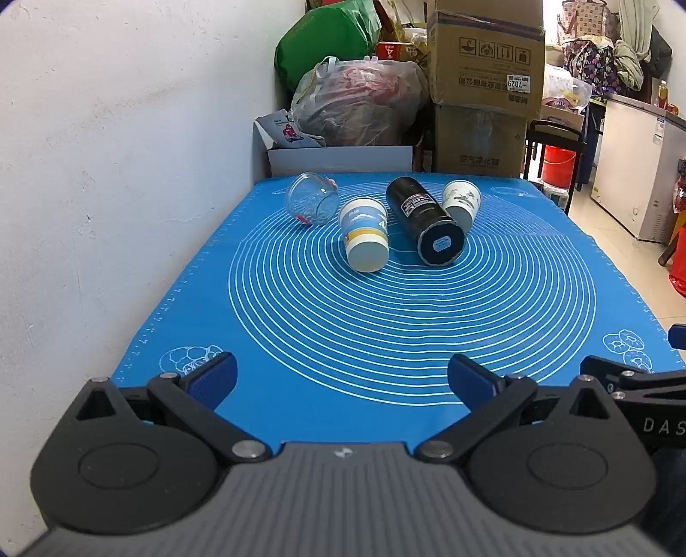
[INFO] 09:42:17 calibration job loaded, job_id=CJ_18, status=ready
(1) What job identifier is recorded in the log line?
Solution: The recorded job identifier is CJ_18.
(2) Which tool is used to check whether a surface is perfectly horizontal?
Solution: A spirit level
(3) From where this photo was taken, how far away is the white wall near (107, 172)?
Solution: 28.6 cm, roughly.
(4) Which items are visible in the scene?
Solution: The scene includes a gripper, a blue mat, paper cups, a clear container, a black cylindrical container, plastic bags and cardboard boxes.
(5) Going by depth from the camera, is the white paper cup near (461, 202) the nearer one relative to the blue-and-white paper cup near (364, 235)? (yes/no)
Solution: no
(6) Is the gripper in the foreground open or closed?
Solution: The gripper is open.
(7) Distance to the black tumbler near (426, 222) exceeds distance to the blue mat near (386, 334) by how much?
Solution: The black tumbler near (426, 222) is 6.9 cm farther back.
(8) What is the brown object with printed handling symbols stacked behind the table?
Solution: It is a cardboard box.
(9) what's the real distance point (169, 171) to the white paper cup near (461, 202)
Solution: ~44.7 cm
